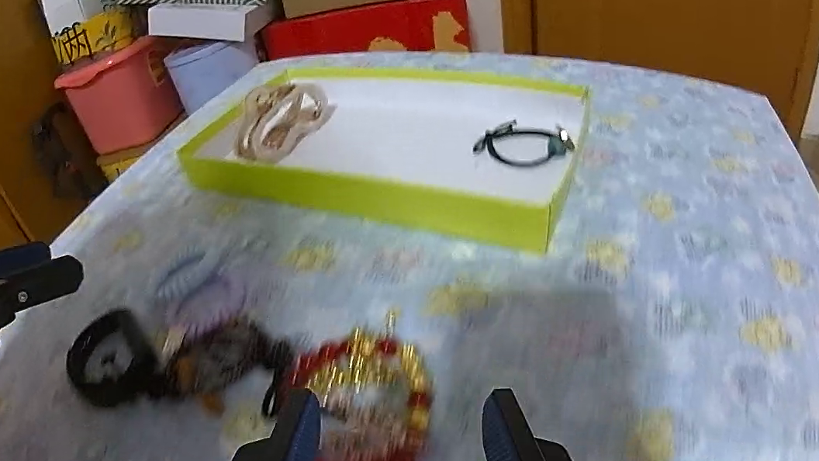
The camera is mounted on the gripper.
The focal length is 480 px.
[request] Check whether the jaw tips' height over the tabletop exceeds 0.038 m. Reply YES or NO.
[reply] YES
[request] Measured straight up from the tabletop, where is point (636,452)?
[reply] 0.000 m
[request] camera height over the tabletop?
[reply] 0.175 m
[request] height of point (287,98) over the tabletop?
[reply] 0.031 m
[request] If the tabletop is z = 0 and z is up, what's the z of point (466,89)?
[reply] 0.020 m
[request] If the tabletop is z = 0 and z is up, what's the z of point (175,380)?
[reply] 0.016 m
